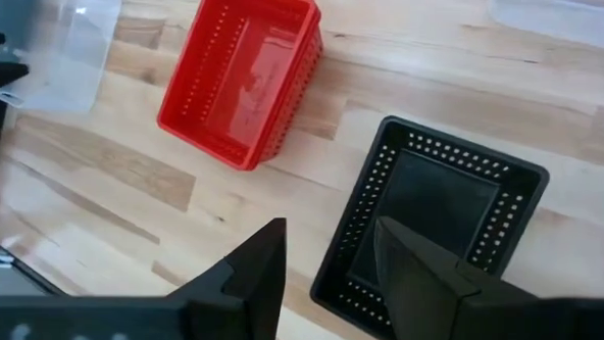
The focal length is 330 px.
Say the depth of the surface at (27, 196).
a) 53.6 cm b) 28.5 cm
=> a
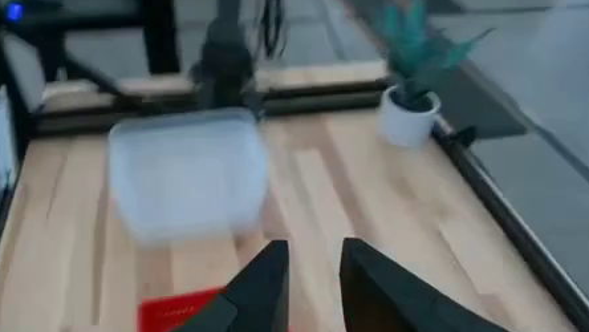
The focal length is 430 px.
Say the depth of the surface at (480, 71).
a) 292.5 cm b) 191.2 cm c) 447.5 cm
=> a
